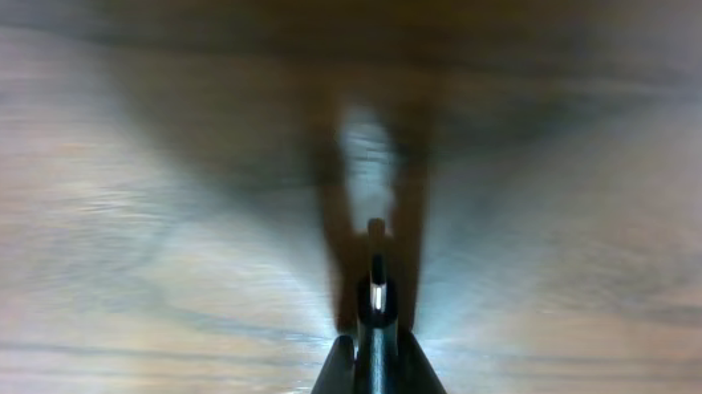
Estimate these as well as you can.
Point 417,185 sits 6.0cm from the camera.
A string stretched from point 397,214 to point 263,92 would measure 2.7cm.
By my estimate, point 263,92 is 5.0cm from the camera.
The z-distance from the camera to point 397,214 is 6.5cm.
Relative to the camera, point 507,187 sits at a depth of 6.0cm.
The segment joining point 507,187 and point 324,204 has a length of 2.6cm.
From the lens, point 581,194 is about 6.1cm away.
In camera coordinates, point 256,349 has a depth of 10.2cm.
